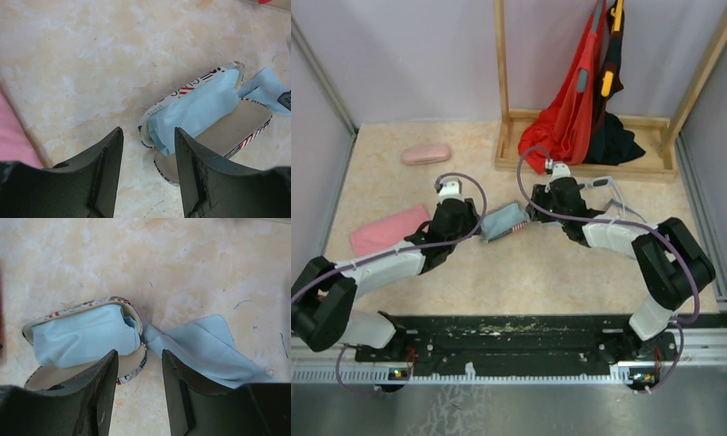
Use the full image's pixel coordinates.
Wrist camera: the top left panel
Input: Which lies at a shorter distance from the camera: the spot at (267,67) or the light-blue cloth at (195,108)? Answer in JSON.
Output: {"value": "light-blue cloth at (195,108)"}
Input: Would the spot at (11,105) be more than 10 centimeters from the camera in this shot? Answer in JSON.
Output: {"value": true}
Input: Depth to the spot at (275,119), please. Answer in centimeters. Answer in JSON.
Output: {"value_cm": 27.4}
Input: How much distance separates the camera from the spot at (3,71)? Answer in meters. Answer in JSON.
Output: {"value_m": 0.197}
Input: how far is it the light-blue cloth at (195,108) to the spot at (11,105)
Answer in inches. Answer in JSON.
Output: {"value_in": 8.5}
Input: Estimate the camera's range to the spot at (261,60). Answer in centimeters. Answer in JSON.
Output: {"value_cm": 28.3}
